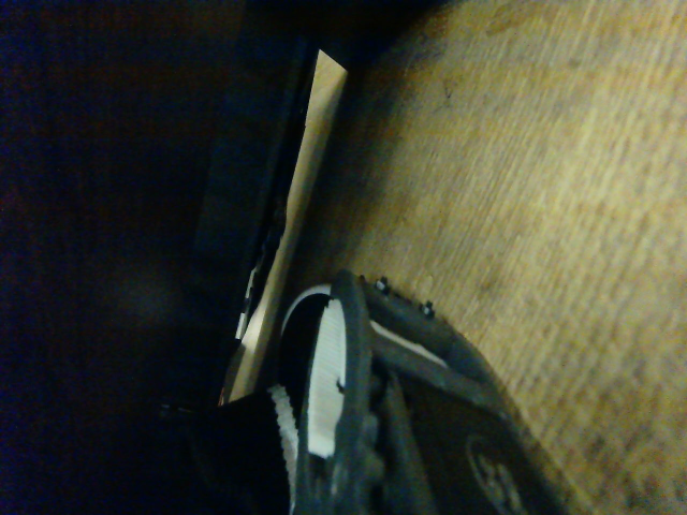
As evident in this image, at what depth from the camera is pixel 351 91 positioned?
0.25 meters

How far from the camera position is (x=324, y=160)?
0.28m

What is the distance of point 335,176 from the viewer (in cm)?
22.7

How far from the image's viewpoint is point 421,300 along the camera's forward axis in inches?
3.67

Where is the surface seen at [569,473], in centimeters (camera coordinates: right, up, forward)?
(3.8, -3.7, 4.7)

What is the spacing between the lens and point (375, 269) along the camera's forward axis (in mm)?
128

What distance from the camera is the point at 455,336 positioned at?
0.247 ft

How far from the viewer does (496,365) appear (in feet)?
0.21

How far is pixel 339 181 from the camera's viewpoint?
0.21 meters

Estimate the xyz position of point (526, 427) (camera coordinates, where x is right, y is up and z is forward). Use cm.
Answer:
(3.7, -3.5, 5.5)

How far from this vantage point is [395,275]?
0.11 meters
